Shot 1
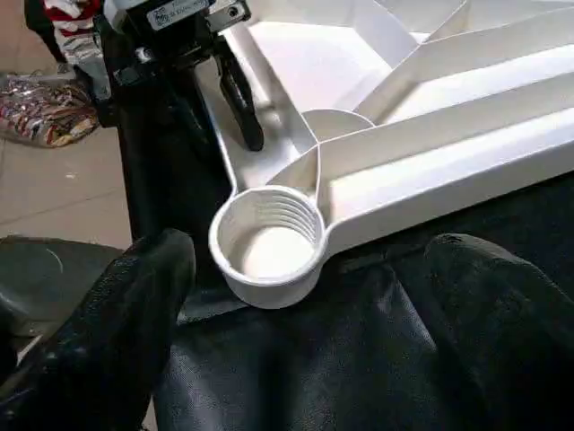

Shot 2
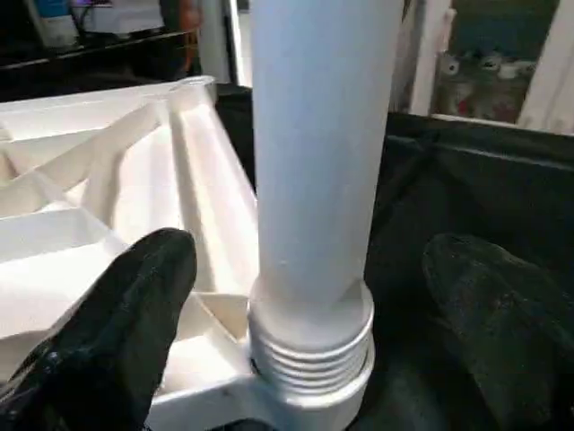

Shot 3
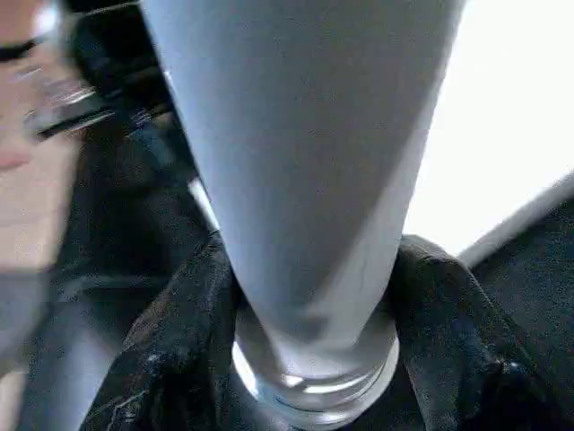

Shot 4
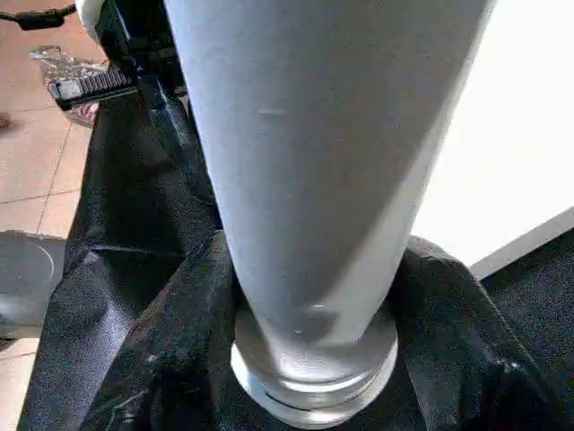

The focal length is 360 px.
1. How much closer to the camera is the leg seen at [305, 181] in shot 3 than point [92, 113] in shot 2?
35.4 cm
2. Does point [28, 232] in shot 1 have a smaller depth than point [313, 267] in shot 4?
No
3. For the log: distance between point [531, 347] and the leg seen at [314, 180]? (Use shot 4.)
12.0 cm
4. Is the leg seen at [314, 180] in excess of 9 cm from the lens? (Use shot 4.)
No
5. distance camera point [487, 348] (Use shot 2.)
8.2 cm
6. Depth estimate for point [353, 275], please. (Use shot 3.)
7.2 cm
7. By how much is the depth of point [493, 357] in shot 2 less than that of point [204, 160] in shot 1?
14.2 cm
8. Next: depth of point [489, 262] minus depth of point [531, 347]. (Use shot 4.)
2.1 cm
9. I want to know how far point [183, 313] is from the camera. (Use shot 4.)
6.9 cm
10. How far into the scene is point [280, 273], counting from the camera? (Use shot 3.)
7.0 cm
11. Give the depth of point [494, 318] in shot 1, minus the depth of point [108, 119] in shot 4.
-14.4 cm
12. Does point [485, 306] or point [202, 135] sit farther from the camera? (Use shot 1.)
Point [202, 135]
